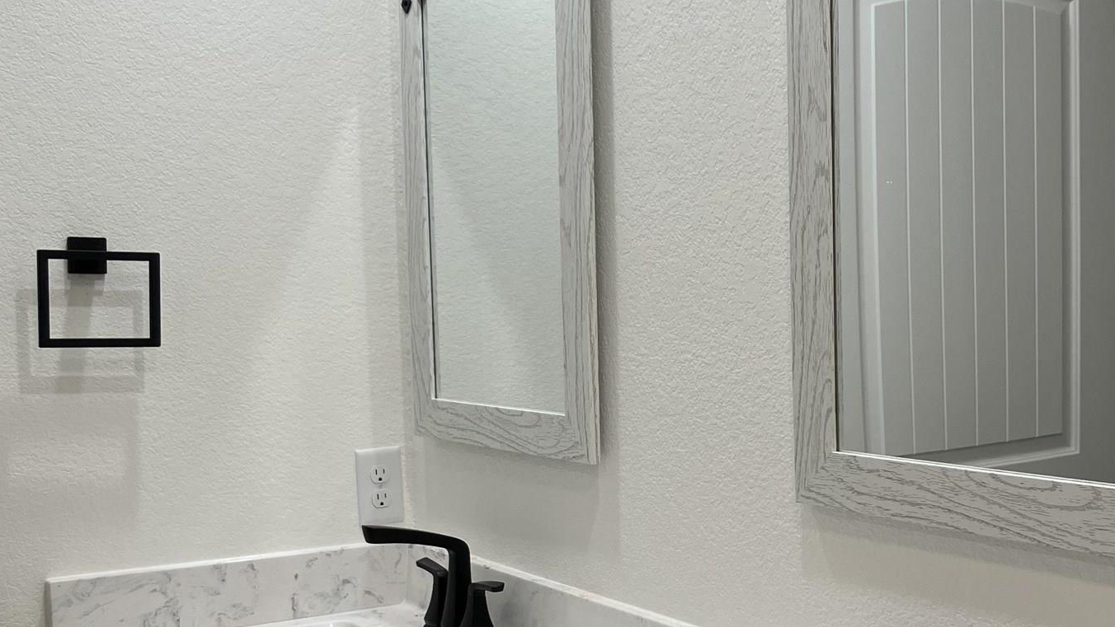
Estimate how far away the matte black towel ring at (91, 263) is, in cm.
209.6
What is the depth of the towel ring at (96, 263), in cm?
209.6
